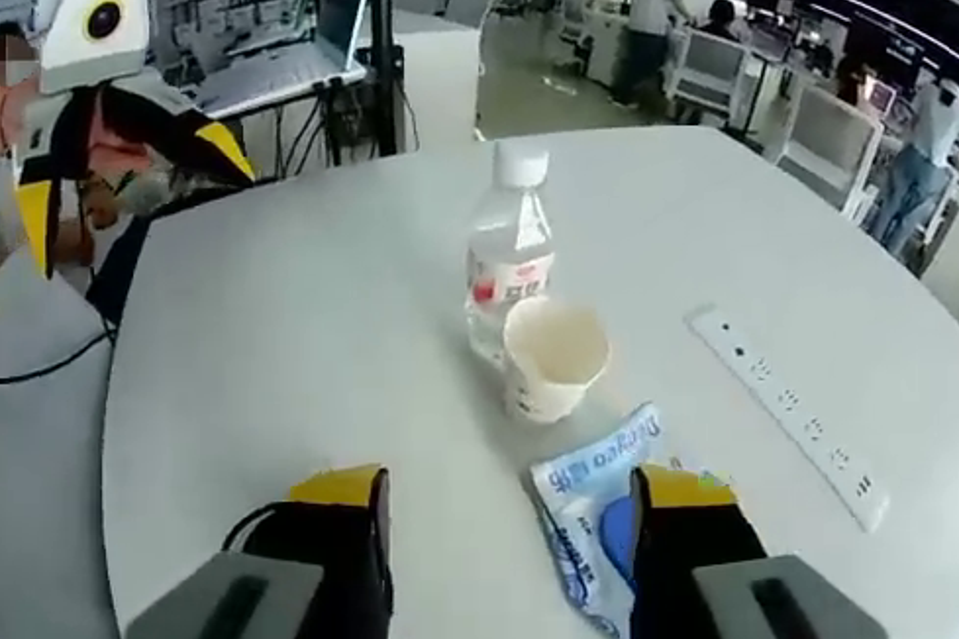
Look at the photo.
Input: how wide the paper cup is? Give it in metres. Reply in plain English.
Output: That'd be about 0.062 meters.
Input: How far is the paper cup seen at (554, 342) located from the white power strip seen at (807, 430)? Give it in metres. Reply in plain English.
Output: Roughly 0.264 meters in a straight line.
